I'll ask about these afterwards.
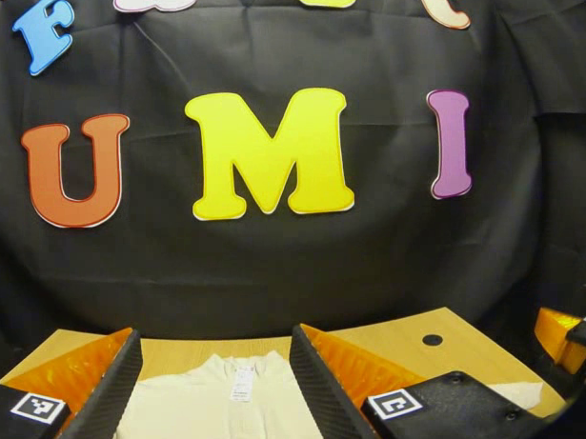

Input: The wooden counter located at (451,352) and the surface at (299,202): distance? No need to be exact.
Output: 517 mm.
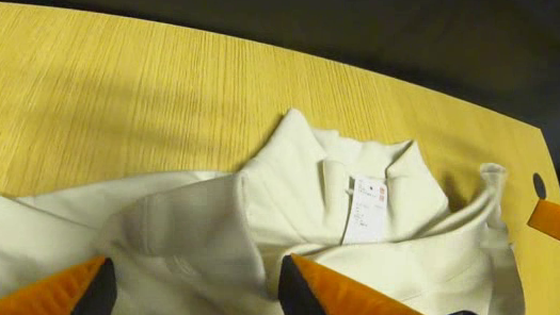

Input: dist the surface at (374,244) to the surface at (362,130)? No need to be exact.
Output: 100 mm.
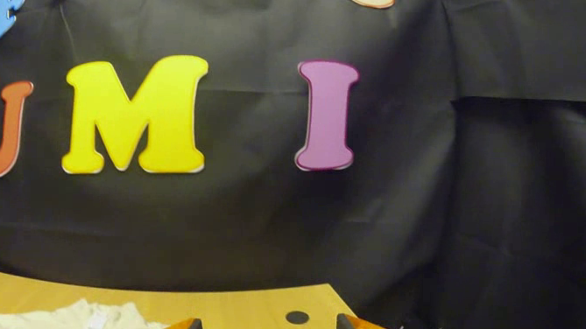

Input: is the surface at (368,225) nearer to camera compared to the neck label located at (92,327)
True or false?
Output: False.
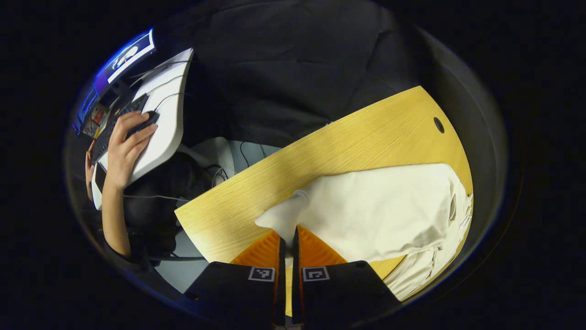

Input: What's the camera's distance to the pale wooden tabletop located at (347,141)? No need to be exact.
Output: 202 mm.
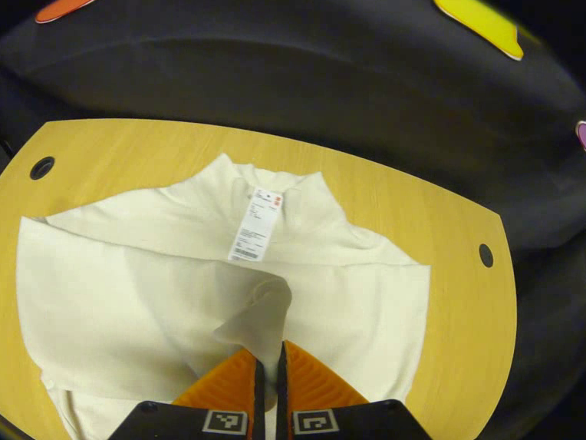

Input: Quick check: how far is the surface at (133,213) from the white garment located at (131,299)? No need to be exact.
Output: 122 mm.
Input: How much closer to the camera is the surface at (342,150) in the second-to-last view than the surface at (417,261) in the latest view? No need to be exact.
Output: 145 mm.
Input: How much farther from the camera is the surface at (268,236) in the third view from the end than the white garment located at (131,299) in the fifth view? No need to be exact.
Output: 492 mm.
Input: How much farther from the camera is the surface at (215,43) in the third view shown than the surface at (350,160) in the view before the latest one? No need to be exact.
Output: 415 mm.
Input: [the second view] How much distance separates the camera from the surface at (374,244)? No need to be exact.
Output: 211 mm.
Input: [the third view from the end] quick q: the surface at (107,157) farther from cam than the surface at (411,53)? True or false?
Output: False.
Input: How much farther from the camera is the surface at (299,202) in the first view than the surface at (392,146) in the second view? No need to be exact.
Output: 351 mm.
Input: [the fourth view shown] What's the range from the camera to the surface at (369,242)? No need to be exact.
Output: 155 mm.
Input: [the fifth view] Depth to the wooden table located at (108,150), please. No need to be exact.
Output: 295 mm.
